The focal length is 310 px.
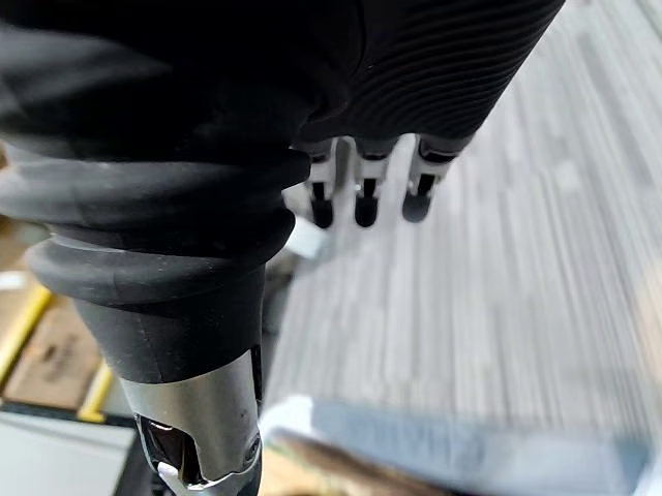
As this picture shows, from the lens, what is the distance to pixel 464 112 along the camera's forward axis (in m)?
0.080

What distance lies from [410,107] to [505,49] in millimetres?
22

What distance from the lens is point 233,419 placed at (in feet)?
0.278

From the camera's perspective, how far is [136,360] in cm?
6.7

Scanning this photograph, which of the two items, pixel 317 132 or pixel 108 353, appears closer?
pixel 108 353

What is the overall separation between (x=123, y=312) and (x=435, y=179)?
0.128m

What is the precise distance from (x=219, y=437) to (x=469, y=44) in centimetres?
10.8

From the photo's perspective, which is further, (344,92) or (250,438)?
(250,438)

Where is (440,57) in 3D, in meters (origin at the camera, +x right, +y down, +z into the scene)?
(0.024, -0.041, 0.064)

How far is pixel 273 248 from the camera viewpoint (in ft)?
0.218

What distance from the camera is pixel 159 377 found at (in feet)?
0.229

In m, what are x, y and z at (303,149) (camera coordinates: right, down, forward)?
(-0.007, -0.040, 0.111)

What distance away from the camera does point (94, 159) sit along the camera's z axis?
0.047 metres

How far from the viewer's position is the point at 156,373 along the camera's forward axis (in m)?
0.069

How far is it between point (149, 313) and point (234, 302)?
0.017m

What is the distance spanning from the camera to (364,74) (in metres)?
0.069

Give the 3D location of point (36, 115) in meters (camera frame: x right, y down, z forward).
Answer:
(-0.038, -0.019, 0.041)

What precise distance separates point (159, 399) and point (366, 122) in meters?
0.088

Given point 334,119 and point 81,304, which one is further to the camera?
point 334,119

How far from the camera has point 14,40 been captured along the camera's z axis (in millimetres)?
38
